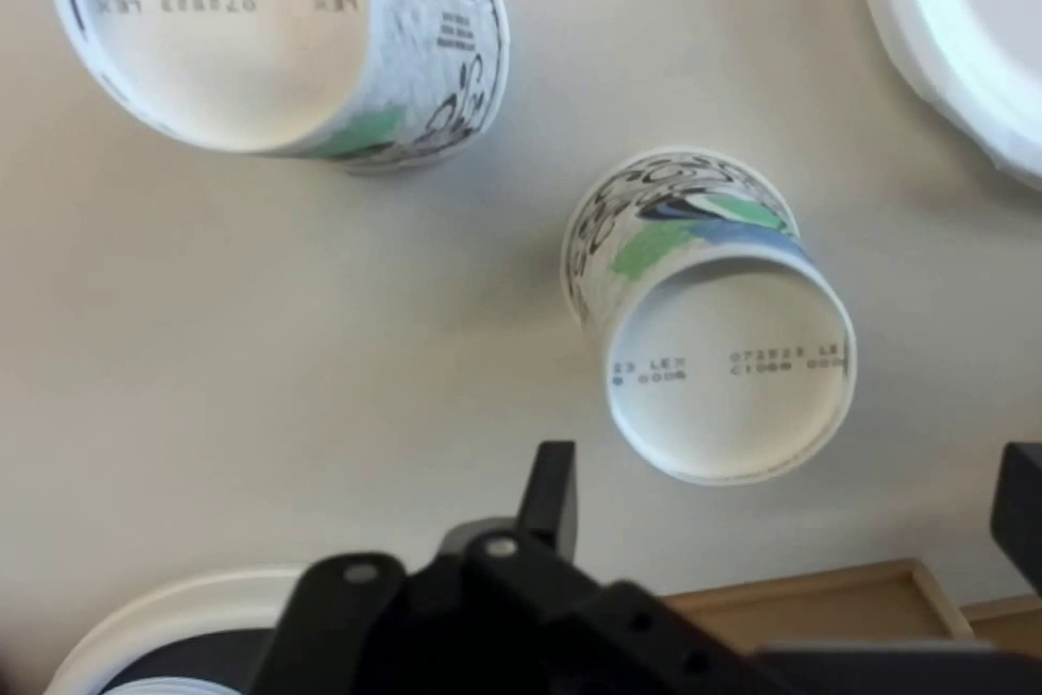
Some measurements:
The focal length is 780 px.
<question>Is the paper cup at column 705, row 304 small enough across to fit a 3 cm opening?
[A] No [B] Yes</question>
<answer>A</answer>
